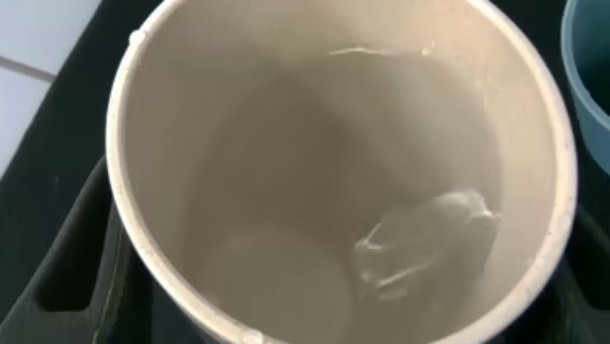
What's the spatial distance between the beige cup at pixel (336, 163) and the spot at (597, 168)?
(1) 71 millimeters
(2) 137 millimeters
2
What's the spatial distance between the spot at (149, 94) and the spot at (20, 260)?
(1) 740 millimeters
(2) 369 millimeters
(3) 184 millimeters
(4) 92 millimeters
2
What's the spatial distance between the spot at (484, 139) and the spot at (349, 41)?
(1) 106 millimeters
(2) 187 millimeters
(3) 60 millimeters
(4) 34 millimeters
4
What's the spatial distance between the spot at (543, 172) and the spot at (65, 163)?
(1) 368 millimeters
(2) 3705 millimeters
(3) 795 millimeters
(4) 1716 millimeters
1
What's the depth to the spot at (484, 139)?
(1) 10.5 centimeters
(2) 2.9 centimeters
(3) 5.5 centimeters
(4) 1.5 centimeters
1
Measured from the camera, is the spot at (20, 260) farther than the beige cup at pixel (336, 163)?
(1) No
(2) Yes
2
